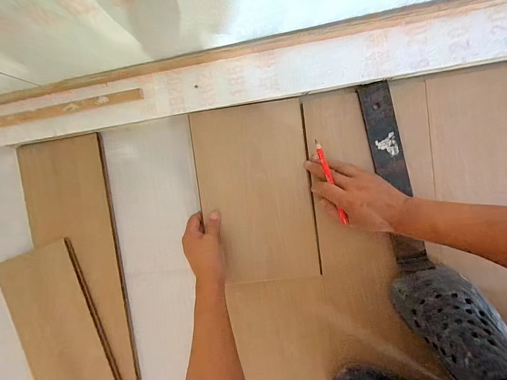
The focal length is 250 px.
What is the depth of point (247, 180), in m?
0.459
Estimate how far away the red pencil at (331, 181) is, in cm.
40.7
